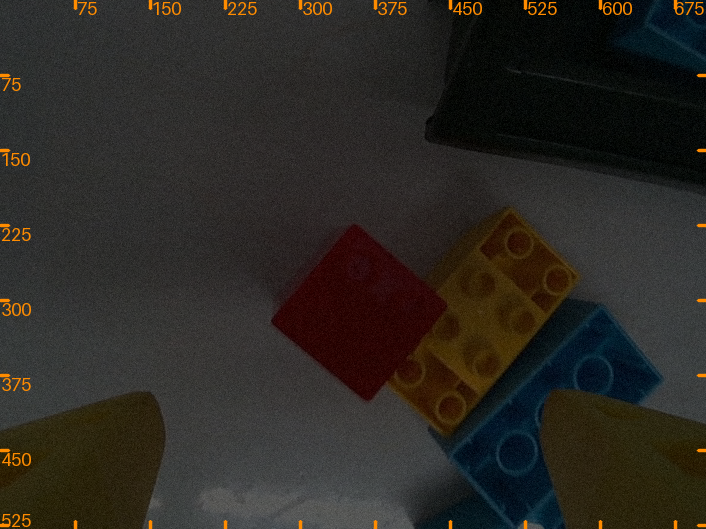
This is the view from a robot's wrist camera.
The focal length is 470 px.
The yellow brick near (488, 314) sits 6 centimetres from the gripper's fingertips.
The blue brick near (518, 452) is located 7 centimetres from the end effector's fingertips.
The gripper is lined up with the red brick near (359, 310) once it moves 0 centimetres to the right and 1 centimetre up.
